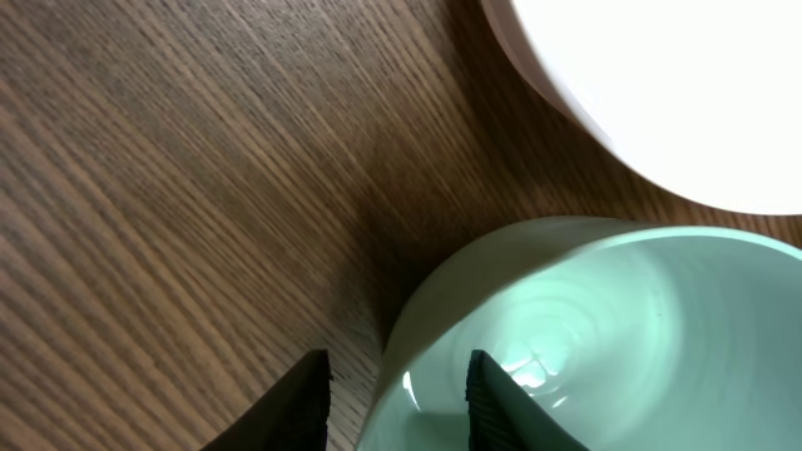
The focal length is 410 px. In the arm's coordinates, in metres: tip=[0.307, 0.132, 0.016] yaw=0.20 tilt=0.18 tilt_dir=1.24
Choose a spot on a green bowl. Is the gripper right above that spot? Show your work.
Green bowl: pixel (633, 317)
Going straight down, the gripper lands at: (390, 308)
Error right in the picture ≈ 0.077 m
Error up in the picture ≈ -0.003 m
Picture right, in the arm's axes = (cos(yaw), sin(yaw)) = (cos(0.20), sin(0.20)) = (0.980, 0.199)
Picture up, in the arm's axes = (-sin(yaw), cos(yaw)) = (-0.199, 0.980)
Move = error right × picture right + error up × picture up = 0.077 × (0.980, 0.199) + (-0.003) × (-0.199, 0.980) = (0.076, 0.012) m
Target = tip + move = (0.307, 0.132) + (0.076, 0.012) = (0.383, 0.144) m
Distance to move = √(0.076² + 0.012²) = 0.077 m
Lined up (within 0.02 m)? 0.077 ≥ 0.02, so no
